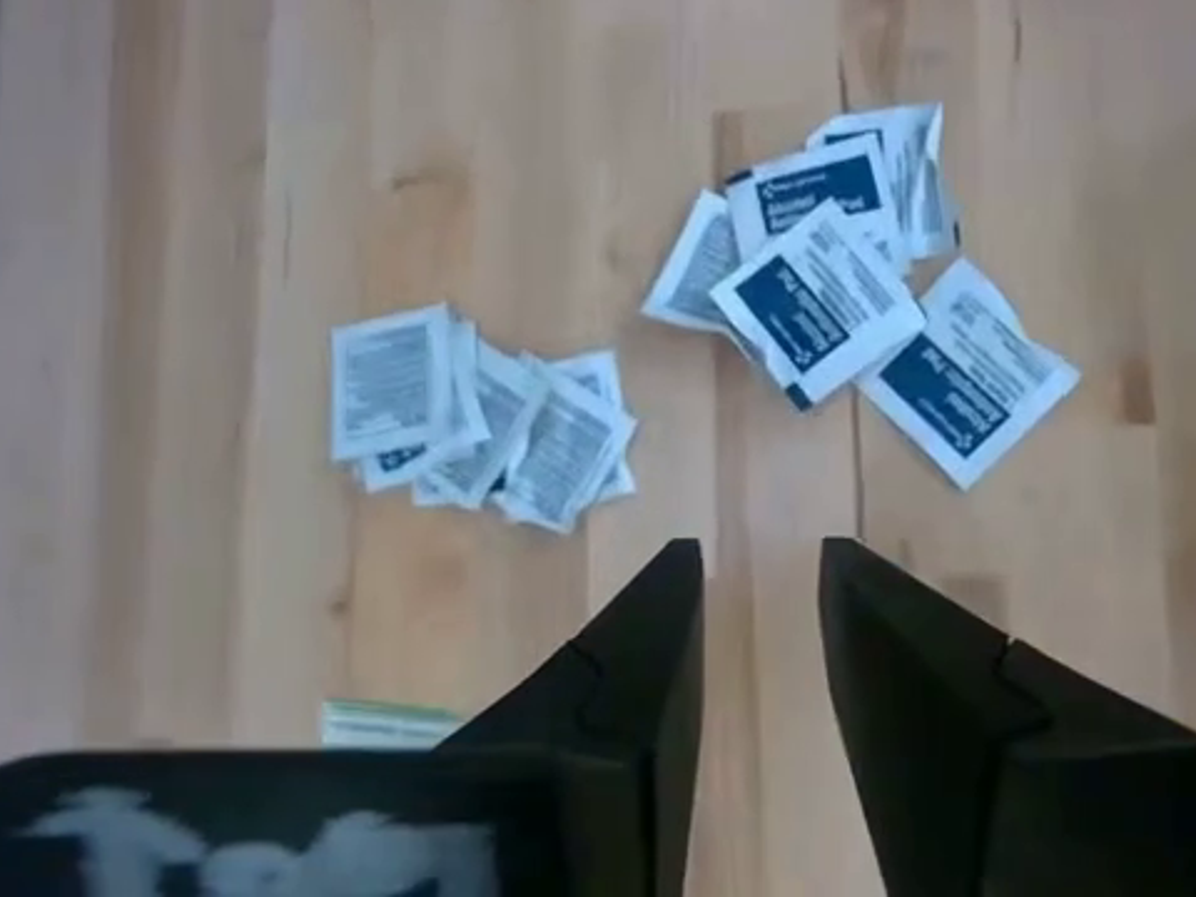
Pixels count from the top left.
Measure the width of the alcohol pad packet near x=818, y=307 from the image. I'd say 1.9 inches.
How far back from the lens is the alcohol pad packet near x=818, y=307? It's about 10.0 inches away.
